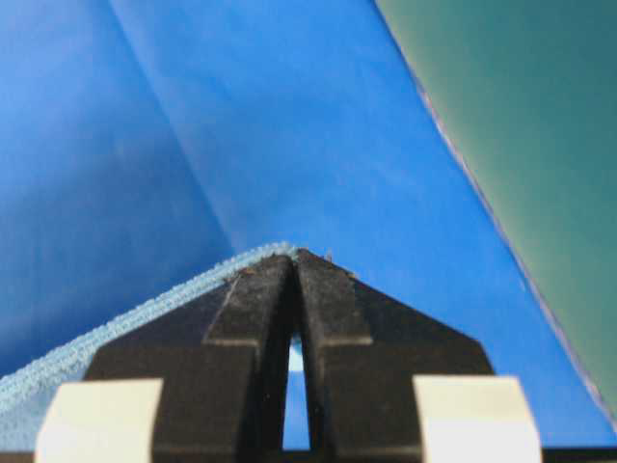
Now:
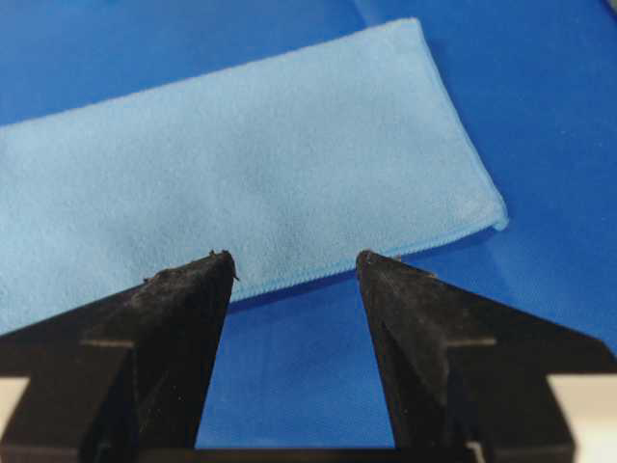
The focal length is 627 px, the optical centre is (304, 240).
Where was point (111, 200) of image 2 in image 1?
out of view
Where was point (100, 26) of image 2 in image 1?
out of view
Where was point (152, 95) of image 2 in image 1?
out of view
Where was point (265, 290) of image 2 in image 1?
out of view
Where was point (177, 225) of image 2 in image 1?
out of view
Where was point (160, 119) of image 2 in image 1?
out of view
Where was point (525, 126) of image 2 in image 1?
[257, 161]
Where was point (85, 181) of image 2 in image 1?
out of view
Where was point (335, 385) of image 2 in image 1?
out of view
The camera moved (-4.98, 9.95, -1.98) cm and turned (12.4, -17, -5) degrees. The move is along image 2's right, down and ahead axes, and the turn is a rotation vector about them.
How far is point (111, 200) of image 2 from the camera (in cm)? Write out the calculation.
Same point in image 1: out of view, so can't triangulate
Estimated depth ≈ 34.2 cm
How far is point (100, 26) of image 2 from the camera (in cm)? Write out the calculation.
Same point in image 1: out of view, so can't triangulate
Estimated depth ≈ 41.4 cm
